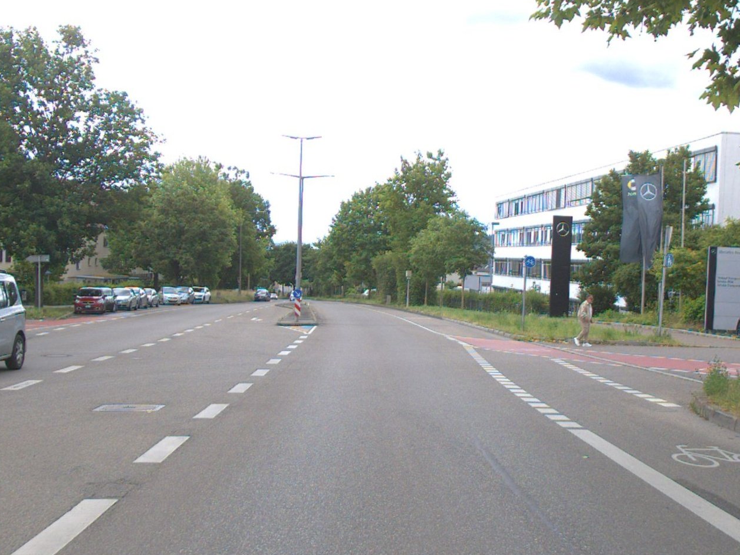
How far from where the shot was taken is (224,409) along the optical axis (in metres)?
12.3

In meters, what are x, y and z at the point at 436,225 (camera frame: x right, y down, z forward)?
(4.63, -3.45, 66.96)

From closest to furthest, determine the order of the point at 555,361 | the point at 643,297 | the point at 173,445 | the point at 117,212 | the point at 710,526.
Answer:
1. the point at 710,526
2. the point at 173,445
3. the point at 555,361
4. the point at 643,297
5. the point at 117,212

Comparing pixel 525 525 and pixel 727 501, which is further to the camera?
pixel 727 501

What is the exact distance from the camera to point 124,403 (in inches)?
512

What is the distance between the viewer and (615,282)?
53423mm

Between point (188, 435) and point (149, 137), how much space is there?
4866 centimetres

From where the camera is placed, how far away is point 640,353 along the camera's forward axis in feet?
82.8

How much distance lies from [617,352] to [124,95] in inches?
1666

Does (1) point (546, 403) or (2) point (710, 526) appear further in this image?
(1) point (546, 403)

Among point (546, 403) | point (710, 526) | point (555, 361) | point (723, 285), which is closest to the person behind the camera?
point (710, 526)

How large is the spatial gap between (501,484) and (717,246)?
31074 millimetres

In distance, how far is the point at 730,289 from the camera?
119 ft

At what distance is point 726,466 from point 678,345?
2096 centimetres

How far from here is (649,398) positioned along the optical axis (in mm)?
14120

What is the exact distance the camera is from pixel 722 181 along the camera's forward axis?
204 feet

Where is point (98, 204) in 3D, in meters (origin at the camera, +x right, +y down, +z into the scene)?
(-16.16, -4.16, 57.00)

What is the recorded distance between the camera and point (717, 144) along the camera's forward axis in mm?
63239

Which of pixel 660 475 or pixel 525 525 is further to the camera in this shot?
pixel 660 475

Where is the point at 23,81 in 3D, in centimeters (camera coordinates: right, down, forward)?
(-1923, -1040, 5333)

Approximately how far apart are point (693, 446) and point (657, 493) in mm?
2567

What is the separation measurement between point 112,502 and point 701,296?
34.9 metres

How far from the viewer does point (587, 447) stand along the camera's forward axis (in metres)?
9.41
